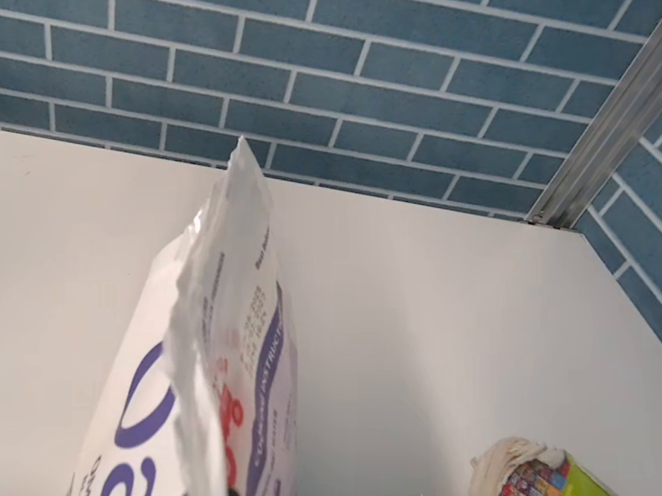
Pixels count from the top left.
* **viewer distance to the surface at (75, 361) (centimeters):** 30
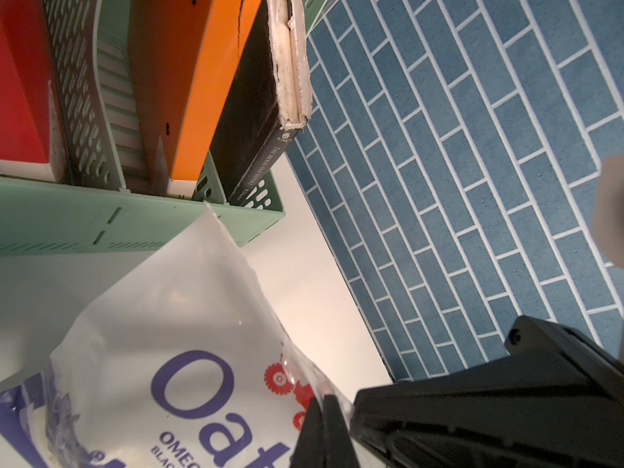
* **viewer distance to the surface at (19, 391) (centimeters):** 16
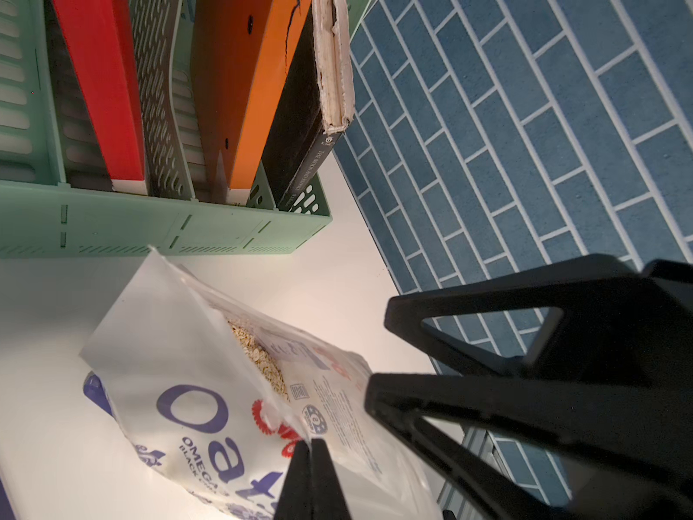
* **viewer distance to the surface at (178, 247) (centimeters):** 26
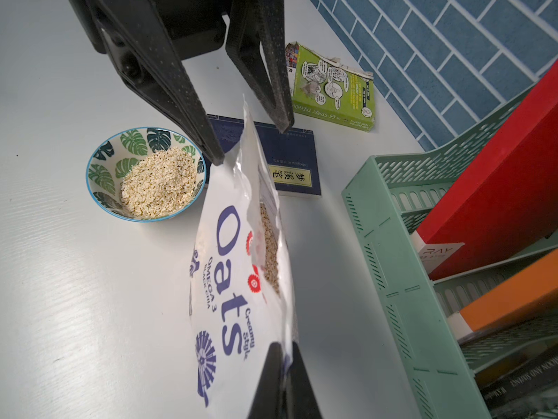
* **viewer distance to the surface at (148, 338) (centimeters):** 25
